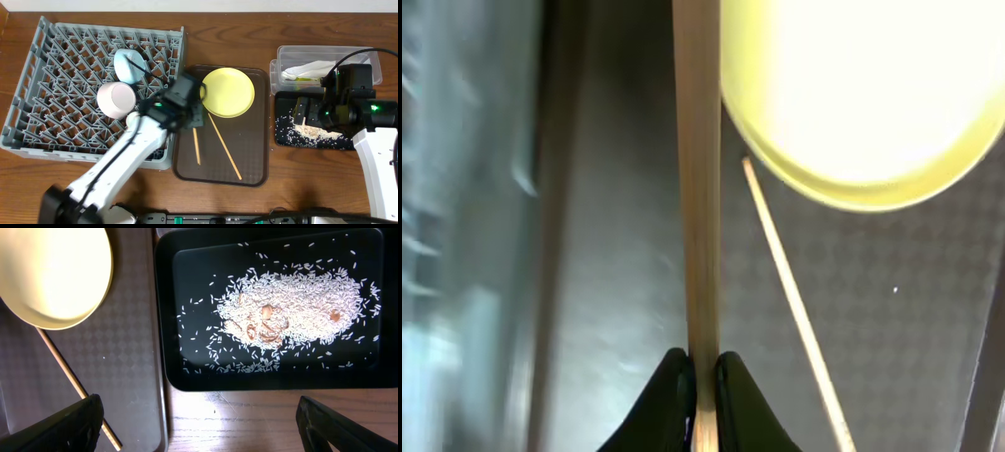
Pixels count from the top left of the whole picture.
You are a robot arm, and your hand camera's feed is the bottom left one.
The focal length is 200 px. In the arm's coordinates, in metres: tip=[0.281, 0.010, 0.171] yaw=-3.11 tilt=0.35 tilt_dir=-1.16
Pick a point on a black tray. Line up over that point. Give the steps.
Black tray: pixel (180, 271)
Spot straight below the gripper: (215, 350)
Gap right in the image ≈ -0.048 m
Gap up in the image ≈ 0.106 m
Image right, in the arm's axes = (cos(yaw), sin(yaw)) = (cos(-3.11), sin(-3.11)) = (-1.000, -0.032)
Image up, in the arm's axes = (-sin(yaw), cos(yaw)) = (0.032, -1.000)
Move = gap right · image right + gap up · image up = -0.048 · (-1.000, -0.032) + 0.106 · (0.032, -1.000) = (0.051, -0.104) m
Goal = tip + move = (0.281, 0.010) + (0.051, -0.104) = (0.332, -0.094) m
Length of the move = √(0.051² + (-0.104)²) = 0.116 m
Lined up to begin with (within 0.02 m)? 0.116 ≥ 0.02, so no
